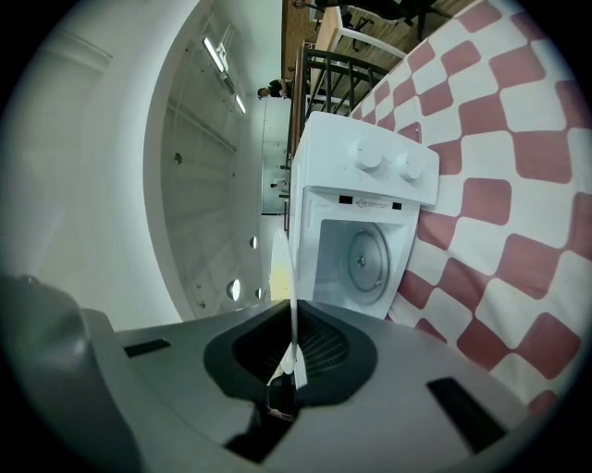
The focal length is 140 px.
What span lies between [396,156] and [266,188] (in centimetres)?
574.1

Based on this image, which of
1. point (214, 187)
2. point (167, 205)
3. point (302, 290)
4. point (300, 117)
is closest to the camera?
point (302, 290)

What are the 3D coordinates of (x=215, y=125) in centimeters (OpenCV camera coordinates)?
(-250.2, -332.4, 326.8)

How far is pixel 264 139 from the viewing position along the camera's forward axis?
4.833 m

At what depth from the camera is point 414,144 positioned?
0.155 metres

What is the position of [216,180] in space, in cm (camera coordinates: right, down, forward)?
(-273.4, -181.8, 423.2)

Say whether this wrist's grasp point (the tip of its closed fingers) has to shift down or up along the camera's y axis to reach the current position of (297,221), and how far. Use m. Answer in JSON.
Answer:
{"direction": "up", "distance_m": 0.072}

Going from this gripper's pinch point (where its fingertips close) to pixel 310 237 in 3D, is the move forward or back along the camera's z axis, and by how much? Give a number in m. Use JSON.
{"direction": "forward", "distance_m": 0.107}

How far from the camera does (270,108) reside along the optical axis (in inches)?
175.62

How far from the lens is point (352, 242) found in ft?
1.438

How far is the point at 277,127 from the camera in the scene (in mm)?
4744

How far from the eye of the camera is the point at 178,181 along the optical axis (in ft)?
8.100

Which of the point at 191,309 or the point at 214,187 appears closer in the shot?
the point at 191,309

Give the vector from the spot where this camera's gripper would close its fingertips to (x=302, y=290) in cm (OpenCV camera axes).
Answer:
(1.6, 4.8, 13.1)

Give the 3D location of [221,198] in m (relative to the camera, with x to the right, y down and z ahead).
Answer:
(-2.764, -1.306, 4.685)

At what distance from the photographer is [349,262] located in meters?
0.454

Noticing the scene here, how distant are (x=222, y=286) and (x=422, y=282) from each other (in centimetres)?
575.9

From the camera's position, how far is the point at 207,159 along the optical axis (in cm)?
348.3

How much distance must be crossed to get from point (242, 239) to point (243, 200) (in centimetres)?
165.4

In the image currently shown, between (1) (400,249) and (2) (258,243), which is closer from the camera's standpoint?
(1) (400,249)

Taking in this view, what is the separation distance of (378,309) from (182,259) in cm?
389.4

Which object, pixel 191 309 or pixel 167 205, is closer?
pixel 191 309

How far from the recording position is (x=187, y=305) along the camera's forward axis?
1.262 meters

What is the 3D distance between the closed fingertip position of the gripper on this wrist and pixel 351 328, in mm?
56

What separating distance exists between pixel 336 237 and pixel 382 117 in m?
0.427

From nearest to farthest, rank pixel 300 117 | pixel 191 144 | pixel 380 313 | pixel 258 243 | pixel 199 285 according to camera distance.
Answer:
pixel 380 313
pixel 300 117
pixel 191 144
pixel 199 285
pixel 258 243

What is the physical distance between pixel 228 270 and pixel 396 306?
5.975 m
